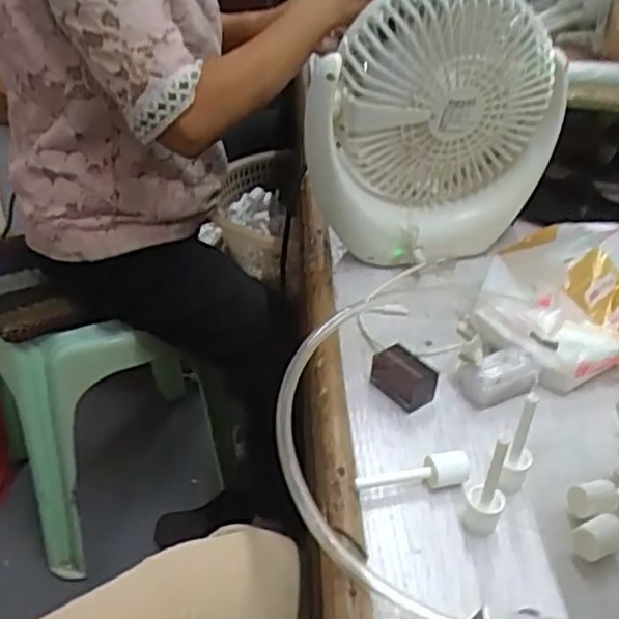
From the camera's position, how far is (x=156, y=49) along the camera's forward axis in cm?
70.0

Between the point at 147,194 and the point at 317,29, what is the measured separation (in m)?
0.284

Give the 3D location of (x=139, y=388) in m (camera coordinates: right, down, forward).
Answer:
(-0.330, 0.154, 1.376)

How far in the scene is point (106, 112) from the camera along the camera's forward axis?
82.5 cm

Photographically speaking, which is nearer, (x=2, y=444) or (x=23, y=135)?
(x=23, y=135)

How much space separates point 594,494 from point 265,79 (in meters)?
0.518

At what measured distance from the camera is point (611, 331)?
468 millimetres

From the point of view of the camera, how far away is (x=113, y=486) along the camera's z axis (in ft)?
4.501

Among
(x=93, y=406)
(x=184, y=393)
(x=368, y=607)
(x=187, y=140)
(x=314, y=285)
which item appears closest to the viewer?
(x=368, y=607)

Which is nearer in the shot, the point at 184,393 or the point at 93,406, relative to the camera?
the point at 93,406

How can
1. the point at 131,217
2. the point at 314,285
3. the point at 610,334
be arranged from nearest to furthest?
the point at 610,334 → the point at 314,285 → the point at 131,217

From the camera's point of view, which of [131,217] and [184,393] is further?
[184,393]

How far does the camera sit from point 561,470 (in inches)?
16.05

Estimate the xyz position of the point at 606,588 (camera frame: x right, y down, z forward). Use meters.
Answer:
(0.149, 0.140, 0.342)

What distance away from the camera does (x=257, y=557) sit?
0.400m

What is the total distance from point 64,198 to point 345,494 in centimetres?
63.0

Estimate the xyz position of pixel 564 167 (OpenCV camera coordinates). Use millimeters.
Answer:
(256, -143, 701)

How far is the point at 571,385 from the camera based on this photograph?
458 millimetres

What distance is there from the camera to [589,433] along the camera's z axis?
1.424 feet

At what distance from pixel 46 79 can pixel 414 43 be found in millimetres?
454

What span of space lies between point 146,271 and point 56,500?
422 mm

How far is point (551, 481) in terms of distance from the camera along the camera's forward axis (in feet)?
1.311

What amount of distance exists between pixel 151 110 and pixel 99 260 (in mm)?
260
